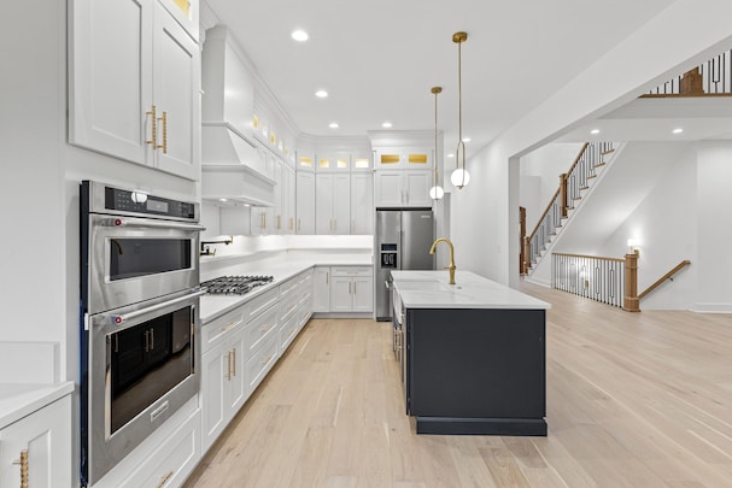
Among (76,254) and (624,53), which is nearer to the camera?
(76,254)

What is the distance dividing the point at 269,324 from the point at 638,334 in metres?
4.71

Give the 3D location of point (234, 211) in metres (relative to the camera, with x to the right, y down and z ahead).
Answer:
(-1.34, -0.34, 3.79)

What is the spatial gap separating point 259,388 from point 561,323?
4.38 m

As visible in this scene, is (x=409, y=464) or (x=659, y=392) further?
(x=659, y=392)

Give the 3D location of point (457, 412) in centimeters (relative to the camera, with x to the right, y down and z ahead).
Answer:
(63, 116, 255)

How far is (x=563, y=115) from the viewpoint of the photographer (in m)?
4.32

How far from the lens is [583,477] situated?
81.3 inches

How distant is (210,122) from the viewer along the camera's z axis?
10.2 ft

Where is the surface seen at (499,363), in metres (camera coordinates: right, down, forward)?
(0.91, 0.81, 2.52)

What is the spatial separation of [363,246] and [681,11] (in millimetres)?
4932

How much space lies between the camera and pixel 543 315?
2523 mm

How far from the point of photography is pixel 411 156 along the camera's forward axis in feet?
20.1

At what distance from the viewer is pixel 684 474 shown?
82.0 inches

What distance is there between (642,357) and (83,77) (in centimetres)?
510

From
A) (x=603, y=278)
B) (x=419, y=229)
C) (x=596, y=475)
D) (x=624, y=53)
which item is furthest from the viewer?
(x=603, y=278)

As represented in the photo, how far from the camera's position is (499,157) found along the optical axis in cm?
647

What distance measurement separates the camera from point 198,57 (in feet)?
6.66

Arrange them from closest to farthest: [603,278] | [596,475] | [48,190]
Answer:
[48,190], [596,475], [603,278]

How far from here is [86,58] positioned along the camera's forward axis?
48.7 inches

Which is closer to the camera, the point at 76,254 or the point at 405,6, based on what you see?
the point at 76,254

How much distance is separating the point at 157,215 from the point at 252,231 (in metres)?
2.43

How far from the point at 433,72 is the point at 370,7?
1.30 meters
